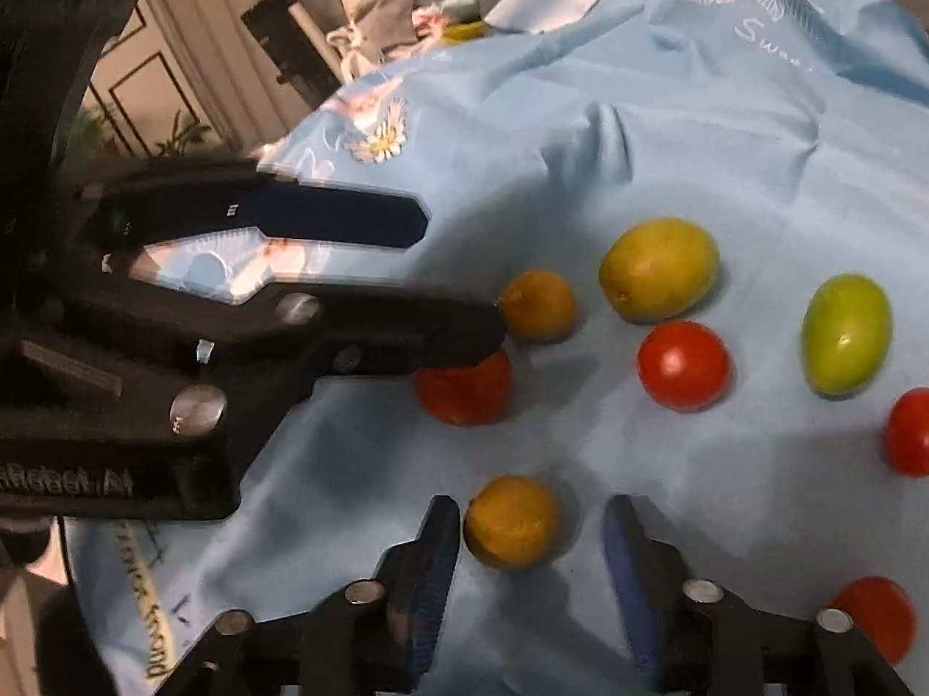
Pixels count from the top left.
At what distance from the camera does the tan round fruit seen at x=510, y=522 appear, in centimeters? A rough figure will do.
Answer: I'd estimate 11 cm.
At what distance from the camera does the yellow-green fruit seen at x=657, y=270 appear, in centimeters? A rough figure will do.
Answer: I'd estimate 14 cm.
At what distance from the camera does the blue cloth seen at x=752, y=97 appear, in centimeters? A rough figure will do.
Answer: I'd estimate 20 cm.
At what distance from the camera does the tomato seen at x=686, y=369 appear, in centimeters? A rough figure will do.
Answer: I'd estimate 13 cm.
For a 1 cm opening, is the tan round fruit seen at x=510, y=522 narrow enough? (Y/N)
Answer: N
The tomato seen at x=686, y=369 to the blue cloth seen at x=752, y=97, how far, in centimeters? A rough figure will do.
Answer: Roughly 19 cm.
